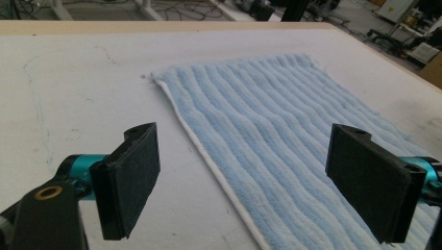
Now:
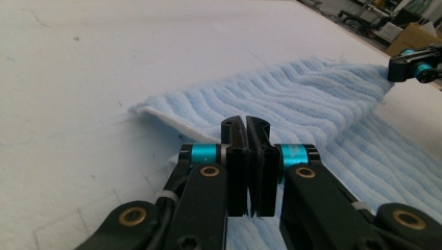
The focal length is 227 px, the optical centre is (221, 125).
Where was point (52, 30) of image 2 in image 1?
[121, 68]
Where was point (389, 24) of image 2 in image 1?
[423, 45]
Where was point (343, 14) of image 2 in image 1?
[373, 32]
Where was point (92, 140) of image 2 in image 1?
[168, 191]
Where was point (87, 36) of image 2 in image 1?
[151, 74]
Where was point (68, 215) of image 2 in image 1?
out of view
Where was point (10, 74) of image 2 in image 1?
[91, 117]
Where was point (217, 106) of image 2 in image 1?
[281, 154]
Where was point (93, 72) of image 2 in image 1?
[161, 113]
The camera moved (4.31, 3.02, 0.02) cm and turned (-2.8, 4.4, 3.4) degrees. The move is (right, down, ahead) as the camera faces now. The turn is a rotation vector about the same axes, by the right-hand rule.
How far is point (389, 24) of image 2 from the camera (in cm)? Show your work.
In image 1: (423, 45)
Lens distortion: small
Corrected for the turn = (423, 45) rotated by (2.8, -4.4, -3.4) degrees = (392, 27)
Parallax in x = 392 − 389 = 3 px, too small to triangulate
Depth ≈ 277.8 cm
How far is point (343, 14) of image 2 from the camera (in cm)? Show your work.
In image 1: (373, 32)
Lens distortion: small
Corrected for the turn = (373, 32) rotated by (2.8, -4.4, -3.4) degrees = (346, 15)
Parallax in x = 346 − 343 = 3 px, too small to triangulate
Depth ≈ 308.3 cm
